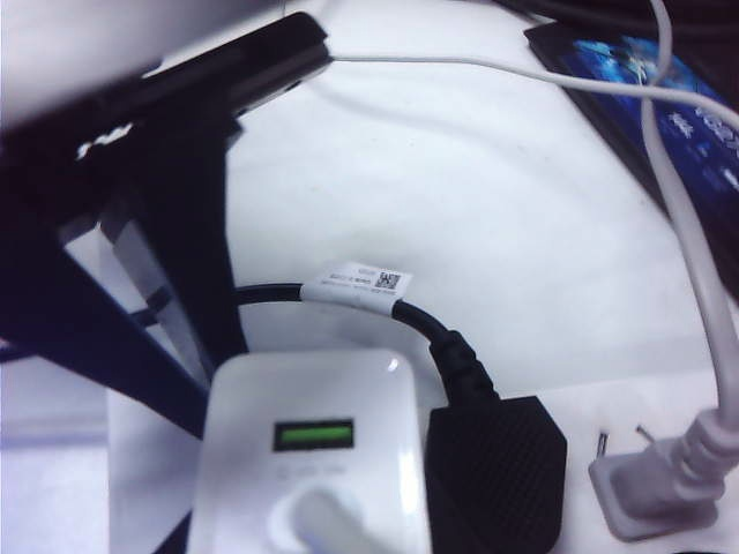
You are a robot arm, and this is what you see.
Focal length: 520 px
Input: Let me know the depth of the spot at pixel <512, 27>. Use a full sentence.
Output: From where the picture was taken, the spot at pixel <512, 27> is about 30.8 cm away.
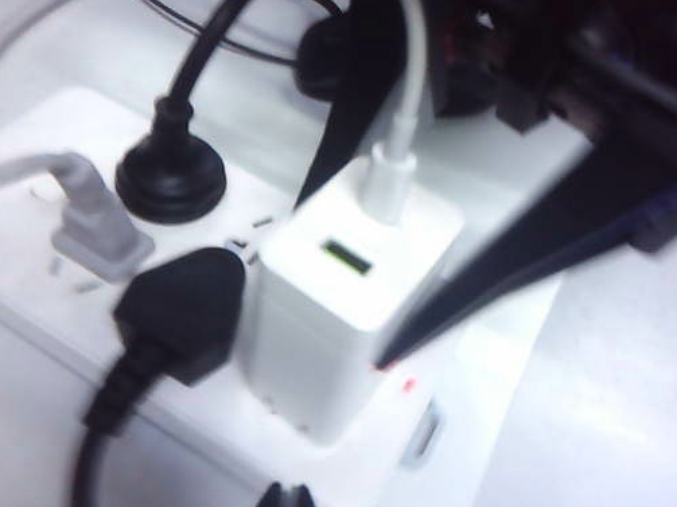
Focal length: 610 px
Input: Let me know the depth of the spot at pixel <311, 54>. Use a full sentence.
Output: From where the picture was taken, the spot at pixel <311, 54> is about 31.3 cm away.
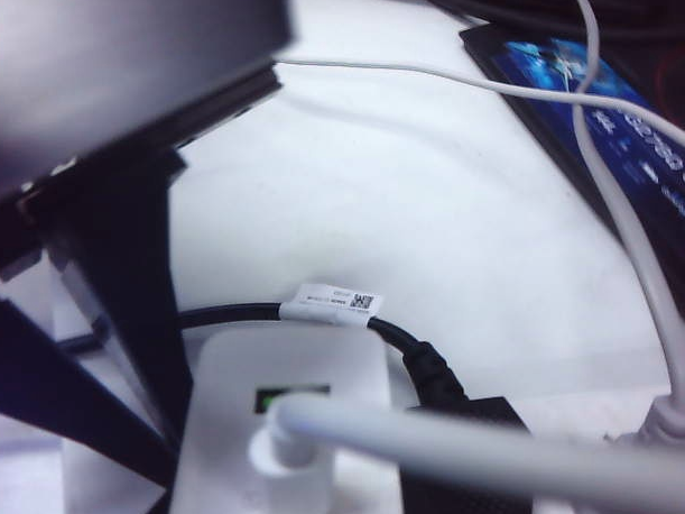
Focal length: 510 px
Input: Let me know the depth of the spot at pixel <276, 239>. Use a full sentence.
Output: From where the picture was taken, the spot at pixel <276, 239> is about 22.7 cm away.
